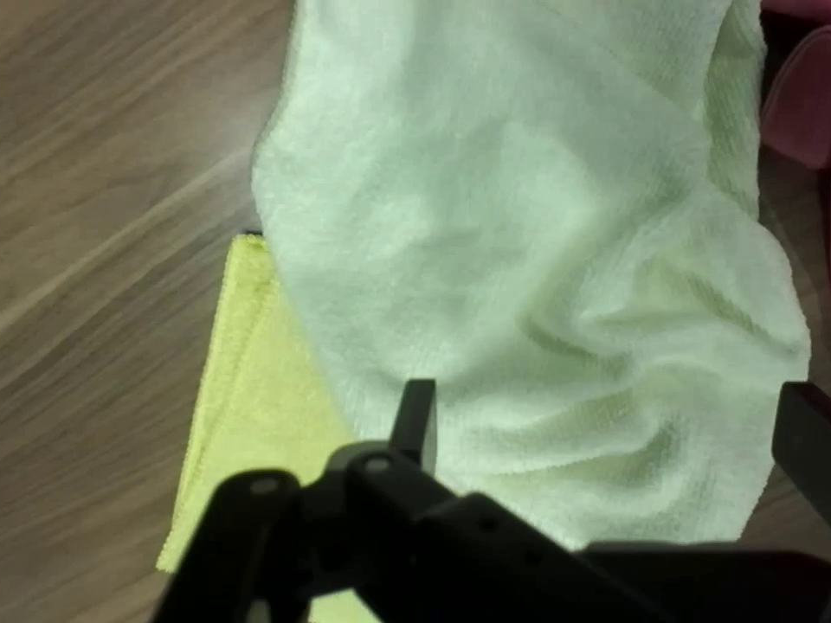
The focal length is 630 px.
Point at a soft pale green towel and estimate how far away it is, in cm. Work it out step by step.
Position in the image: (525, 252)
Edges: (279, 272), (789, 272)
Apparent span = 789 - 279 = 510 px
True span ≈ 17.7 cm
Depth = focal length * true span / apparent span = 630 * 17.7 / 510 = 21.9 cm
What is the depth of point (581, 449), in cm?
20.0
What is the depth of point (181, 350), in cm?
26.8
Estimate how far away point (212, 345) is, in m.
0.264
